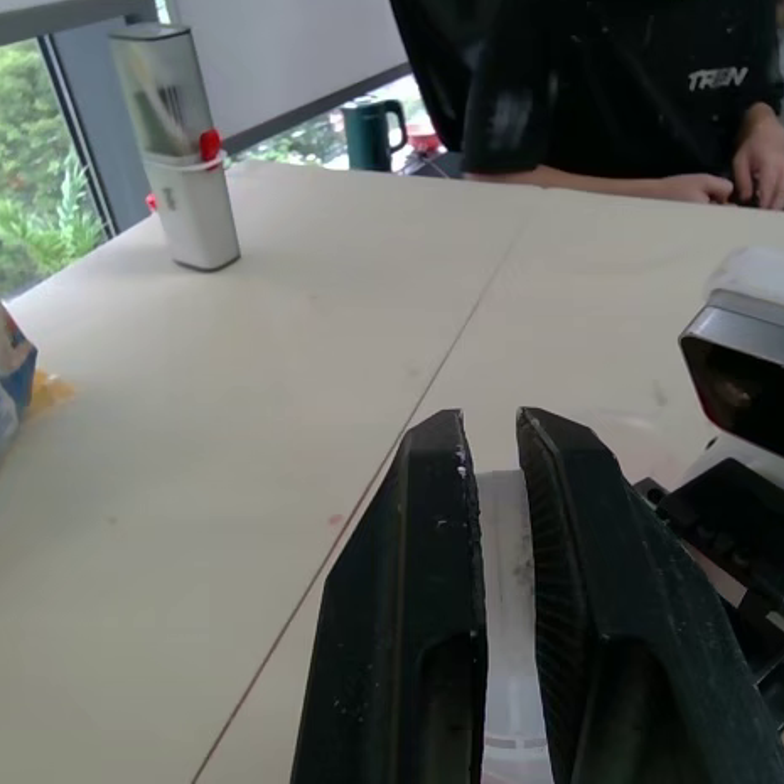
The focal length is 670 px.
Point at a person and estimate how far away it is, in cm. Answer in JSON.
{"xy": [609, 78], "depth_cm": 87.4}
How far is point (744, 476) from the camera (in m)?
0.181
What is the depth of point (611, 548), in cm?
6.6
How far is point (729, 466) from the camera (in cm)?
18.5
